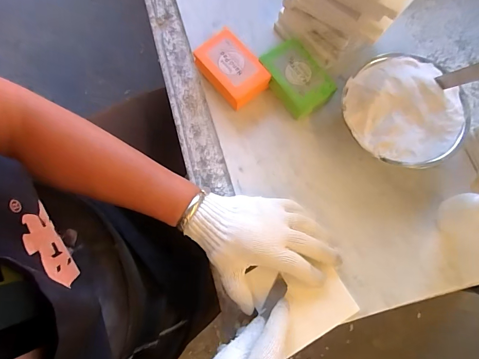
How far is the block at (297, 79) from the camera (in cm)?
43.2
